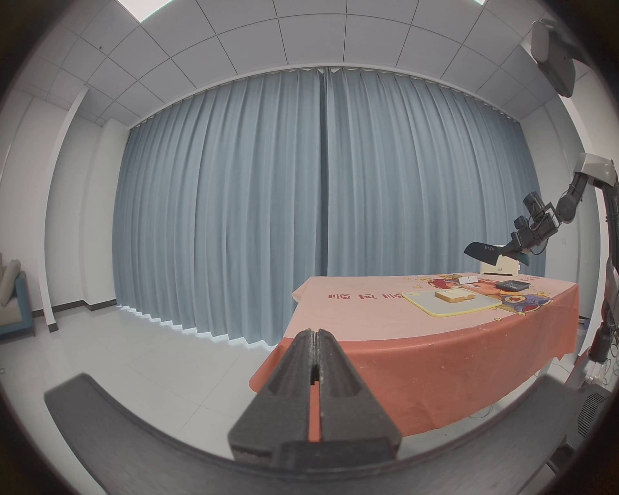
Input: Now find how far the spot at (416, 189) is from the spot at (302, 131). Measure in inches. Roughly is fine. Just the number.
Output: 43
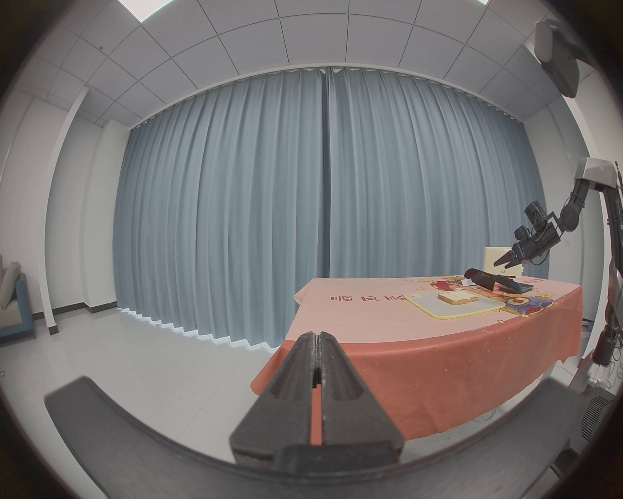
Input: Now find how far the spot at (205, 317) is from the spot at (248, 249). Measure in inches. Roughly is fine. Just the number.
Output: 34
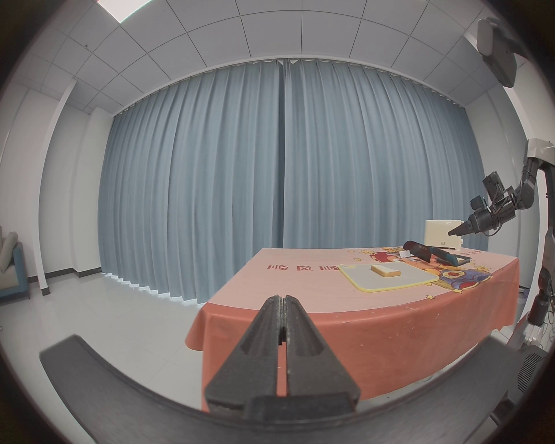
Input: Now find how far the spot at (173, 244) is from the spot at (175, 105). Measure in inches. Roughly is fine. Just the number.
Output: 69
